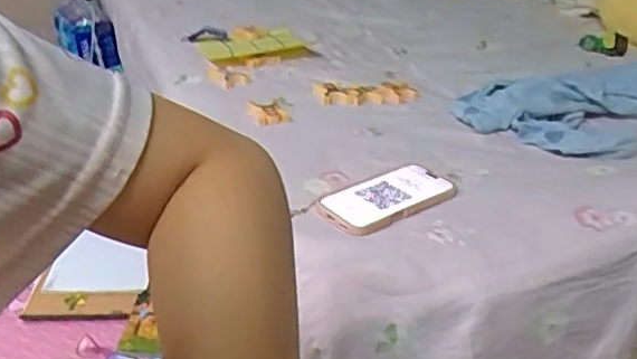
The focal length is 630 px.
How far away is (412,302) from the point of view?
0.615 m

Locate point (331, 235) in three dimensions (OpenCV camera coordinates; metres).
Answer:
(0.013, 0.058, 0.652)

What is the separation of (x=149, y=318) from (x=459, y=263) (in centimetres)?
74.6

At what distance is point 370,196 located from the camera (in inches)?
27.88

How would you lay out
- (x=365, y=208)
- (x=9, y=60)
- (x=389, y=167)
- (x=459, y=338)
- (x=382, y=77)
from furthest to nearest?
1. (x=382, y=77)
2. (x=389, y=167)
3. (x=365, y=208)
4. (x=459, y=338)
5. (x=9, y=60)

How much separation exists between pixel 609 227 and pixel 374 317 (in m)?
0.282

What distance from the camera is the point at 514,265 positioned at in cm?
64.1

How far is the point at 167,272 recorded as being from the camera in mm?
250

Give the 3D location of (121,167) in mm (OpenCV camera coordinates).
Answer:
(-83, -5, 263)

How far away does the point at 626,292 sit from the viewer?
26.33 inches

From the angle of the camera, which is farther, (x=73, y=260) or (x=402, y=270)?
(x=73, y=260)

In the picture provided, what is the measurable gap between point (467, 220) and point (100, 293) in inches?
33.67

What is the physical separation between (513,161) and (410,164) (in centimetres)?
14.4

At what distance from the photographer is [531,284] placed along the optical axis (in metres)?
0.628

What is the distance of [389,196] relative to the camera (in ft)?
2.325

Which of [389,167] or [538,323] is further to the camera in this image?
[389,167]

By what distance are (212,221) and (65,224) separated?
6.4 centimetres

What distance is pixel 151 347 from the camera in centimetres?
113.0

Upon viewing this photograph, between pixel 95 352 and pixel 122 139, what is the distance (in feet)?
3.248

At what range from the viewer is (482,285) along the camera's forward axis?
62.3 centimetres

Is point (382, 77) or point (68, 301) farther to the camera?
point (68, 301)

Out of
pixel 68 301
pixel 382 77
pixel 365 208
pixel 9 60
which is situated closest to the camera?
pixel 9 60

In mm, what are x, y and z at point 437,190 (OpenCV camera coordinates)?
(138, 13, 729)
